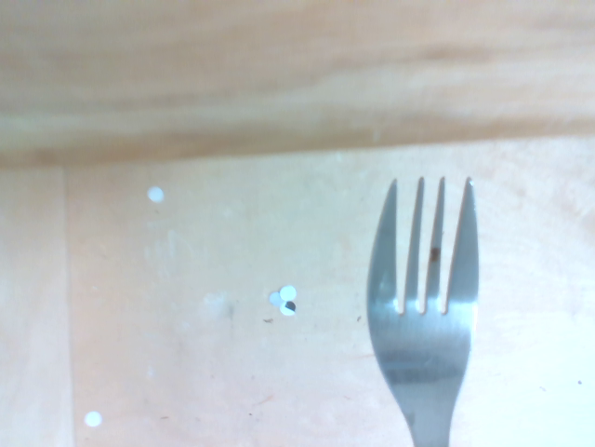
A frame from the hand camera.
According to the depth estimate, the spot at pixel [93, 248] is 0.32 m from the camera.
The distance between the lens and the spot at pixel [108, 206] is 0.32 m.
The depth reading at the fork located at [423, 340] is 0.32 m.
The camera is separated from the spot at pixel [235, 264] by 0.32 m.
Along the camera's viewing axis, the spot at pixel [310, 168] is 0.32 m out.
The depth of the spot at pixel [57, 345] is 0.31 m.
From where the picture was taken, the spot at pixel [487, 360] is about 0.32 m away.
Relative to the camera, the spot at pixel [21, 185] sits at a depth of 0.32 m.
